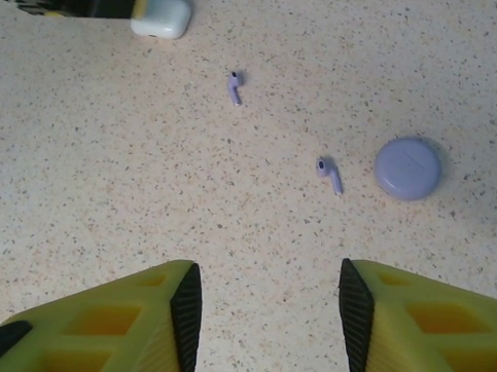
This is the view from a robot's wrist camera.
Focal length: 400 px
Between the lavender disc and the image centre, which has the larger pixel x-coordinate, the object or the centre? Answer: the object
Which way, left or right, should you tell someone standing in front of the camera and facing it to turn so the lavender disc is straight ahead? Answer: left
